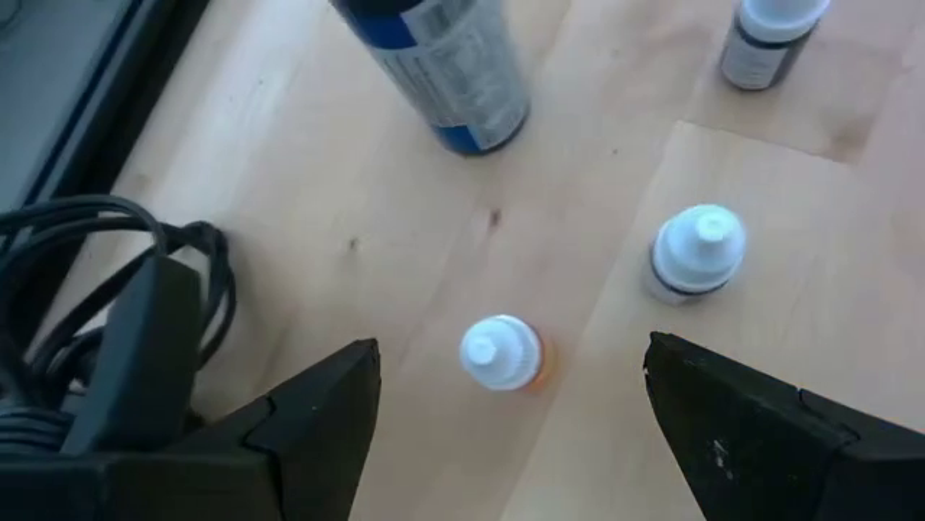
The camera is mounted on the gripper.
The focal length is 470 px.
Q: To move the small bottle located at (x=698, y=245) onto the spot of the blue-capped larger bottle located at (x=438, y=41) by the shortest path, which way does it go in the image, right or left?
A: left
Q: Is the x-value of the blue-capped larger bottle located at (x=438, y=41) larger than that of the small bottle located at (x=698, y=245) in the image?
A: no
